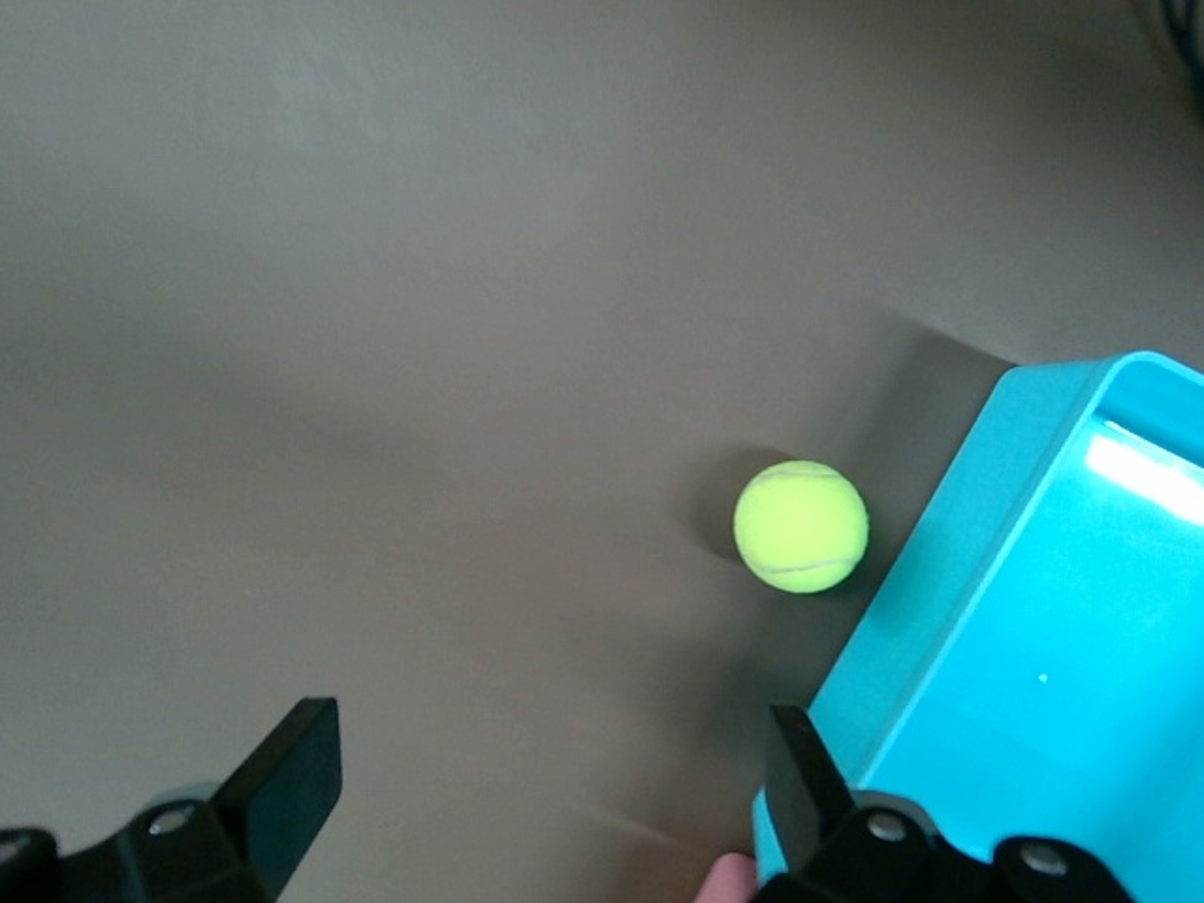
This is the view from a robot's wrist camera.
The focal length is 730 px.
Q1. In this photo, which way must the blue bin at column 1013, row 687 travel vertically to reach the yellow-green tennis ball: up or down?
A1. up

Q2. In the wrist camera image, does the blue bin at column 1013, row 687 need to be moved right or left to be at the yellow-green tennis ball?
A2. left

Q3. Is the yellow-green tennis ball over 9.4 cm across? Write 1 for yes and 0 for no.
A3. 0

